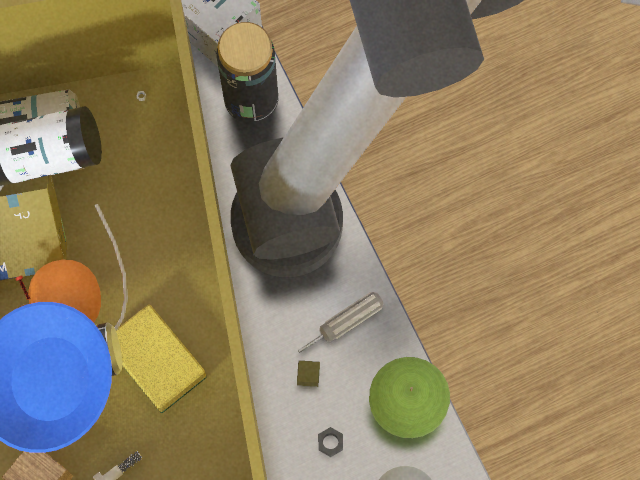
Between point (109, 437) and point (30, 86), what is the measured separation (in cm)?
40.1

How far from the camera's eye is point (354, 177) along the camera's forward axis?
265.0 centimetres

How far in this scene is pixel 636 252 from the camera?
261.4cm

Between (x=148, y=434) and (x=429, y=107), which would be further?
(x=429, y=107)

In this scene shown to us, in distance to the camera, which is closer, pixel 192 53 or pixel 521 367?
pixel 192 53

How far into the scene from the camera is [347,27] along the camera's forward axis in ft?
8.922

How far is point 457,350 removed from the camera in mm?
2574

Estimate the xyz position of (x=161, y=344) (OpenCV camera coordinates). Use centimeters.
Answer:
(-16.5, 10.9, 179.6)

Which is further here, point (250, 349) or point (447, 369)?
point (447, 369)

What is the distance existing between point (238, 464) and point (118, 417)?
0.136 meters

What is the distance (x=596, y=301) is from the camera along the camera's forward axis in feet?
8.508

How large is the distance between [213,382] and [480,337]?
0.841 m

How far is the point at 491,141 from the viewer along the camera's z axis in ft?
8.744

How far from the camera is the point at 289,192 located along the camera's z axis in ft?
5.521

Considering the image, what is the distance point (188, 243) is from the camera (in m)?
1.858

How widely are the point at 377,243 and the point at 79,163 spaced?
970 mm

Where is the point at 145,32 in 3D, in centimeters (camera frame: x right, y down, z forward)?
(-18.4, -21.9, 182.0)
